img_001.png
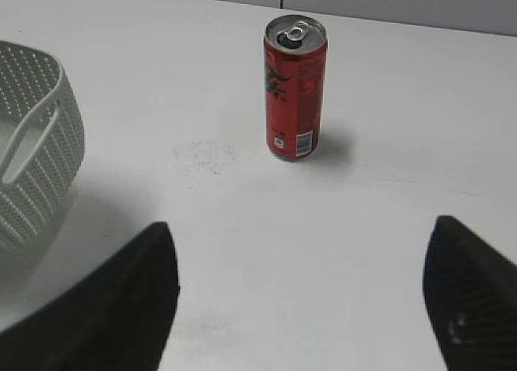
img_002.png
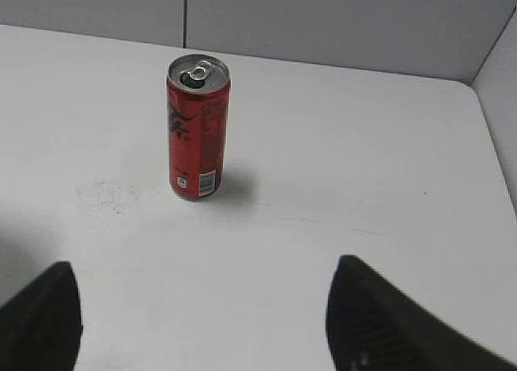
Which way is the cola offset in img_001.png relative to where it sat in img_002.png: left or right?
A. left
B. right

B

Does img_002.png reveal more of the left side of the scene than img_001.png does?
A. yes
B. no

B

